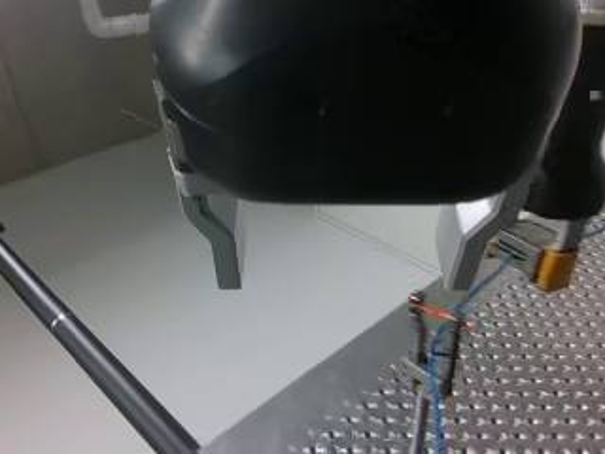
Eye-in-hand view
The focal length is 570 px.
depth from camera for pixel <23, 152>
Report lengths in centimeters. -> 253.4
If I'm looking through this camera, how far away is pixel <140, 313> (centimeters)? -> 168.3
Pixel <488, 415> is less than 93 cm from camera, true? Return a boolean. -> true
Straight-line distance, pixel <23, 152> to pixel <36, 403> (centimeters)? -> 149.1
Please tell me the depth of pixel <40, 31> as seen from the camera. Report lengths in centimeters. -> 240.4
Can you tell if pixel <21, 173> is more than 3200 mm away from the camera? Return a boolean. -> false
